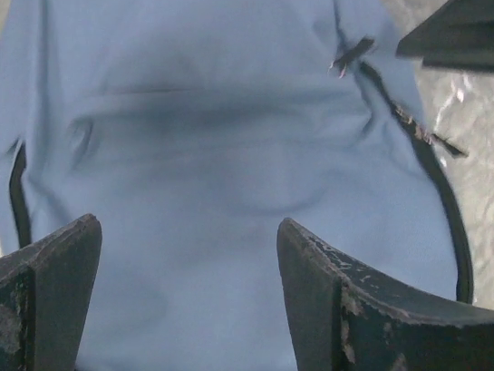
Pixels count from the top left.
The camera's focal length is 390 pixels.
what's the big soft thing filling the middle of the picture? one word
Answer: fabric
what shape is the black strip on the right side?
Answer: it's long and thin with a gentle curve.
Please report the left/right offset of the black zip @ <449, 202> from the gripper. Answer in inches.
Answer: right by 6.5
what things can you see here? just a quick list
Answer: blue fabric, black zip strips, pale surface, dark gripper fingers
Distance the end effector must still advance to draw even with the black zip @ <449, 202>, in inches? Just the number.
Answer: 2.7
